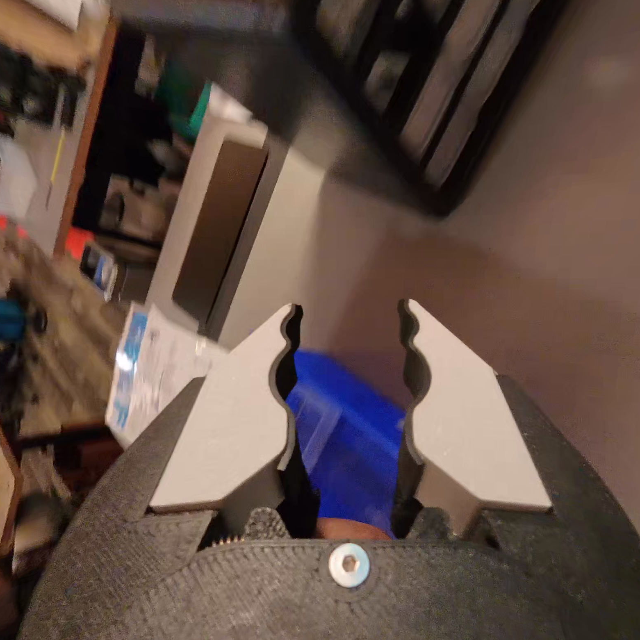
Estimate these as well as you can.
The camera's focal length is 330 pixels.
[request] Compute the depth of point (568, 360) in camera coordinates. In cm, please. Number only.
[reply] 22.6
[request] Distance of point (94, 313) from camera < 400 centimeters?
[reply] Yep
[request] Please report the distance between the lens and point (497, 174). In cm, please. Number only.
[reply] 27.1
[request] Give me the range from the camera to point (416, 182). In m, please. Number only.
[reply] 0.234
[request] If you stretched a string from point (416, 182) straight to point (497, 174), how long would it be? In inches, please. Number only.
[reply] 3.6
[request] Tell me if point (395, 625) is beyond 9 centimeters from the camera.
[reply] Nope
